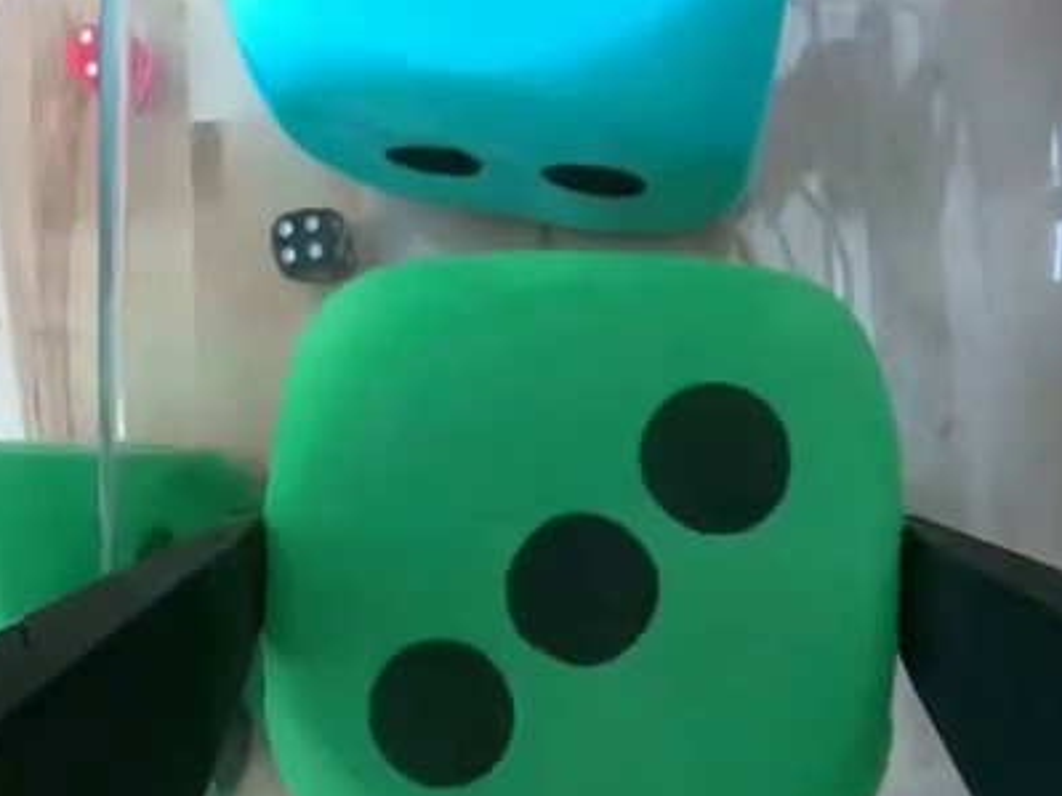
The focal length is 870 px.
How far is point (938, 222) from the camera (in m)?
0.174
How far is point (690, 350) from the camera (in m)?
0.104
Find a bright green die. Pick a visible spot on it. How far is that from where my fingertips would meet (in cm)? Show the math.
Where the fingertips would meet: pixel (580, 546), depth: about 11.0 cm
Bright green die: pixel (573, 579), depth: about 10.3 cm
Ahead = object depth - fingertip depth = 10.3 - 11.0 = -0.7 cm
Right of the fingertips: about -0.1 cm
Down from the fingertips: about 0.3 cm
Straight-line distance = sqrt(ahead^2 + right^2 + down^2) = sqrt((-0.7)^2 + (-0.1)^2 + 0.3^2) = 0.8 cm
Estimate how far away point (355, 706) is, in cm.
10.5
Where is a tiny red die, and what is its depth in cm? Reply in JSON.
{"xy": [89, 59], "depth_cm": 21.5}
